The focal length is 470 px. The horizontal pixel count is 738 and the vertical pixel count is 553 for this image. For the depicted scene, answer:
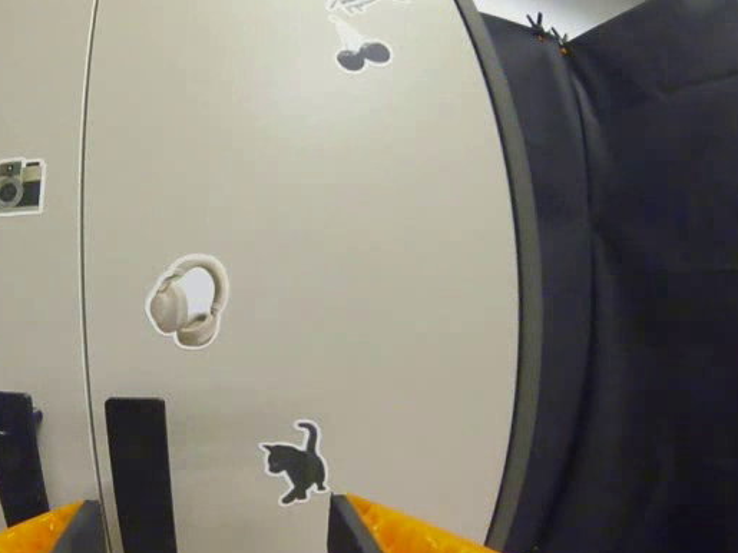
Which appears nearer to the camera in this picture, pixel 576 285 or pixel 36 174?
pixel 36 174

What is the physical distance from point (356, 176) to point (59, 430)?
238 mm

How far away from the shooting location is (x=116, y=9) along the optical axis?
221 mm

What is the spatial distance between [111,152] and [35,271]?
3.51 inches

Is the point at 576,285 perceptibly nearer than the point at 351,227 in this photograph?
No

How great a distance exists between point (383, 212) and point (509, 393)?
146 mm

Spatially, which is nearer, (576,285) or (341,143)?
(341,143)

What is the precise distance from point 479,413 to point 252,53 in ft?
0.917

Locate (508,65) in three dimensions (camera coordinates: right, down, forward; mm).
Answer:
(339, -499, 866)

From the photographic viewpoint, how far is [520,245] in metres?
0.273

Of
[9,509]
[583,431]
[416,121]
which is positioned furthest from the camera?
[583,431]

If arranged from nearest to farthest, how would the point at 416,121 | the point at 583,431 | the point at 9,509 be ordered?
1. the point at 9,509
2. the point at 416,121
3. the point at 583,431

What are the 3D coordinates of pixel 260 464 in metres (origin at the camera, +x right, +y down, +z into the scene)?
(-0.055, 0.121, 0.233)

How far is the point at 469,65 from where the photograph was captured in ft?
0.909

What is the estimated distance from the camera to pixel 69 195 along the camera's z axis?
0.689ft

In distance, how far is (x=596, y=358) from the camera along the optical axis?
0.849 m

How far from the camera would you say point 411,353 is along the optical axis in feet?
0.844

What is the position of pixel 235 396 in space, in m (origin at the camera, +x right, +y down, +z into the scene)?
(-0.069, 0.073, 0.231)

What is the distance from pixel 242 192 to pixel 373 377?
0.444 feet

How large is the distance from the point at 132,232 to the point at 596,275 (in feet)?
2.908

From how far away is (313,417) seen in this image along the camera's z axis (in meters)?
0.242

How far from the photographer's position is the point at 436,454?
26.1 cm

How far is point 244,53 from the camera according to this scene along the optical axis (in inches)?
9.48
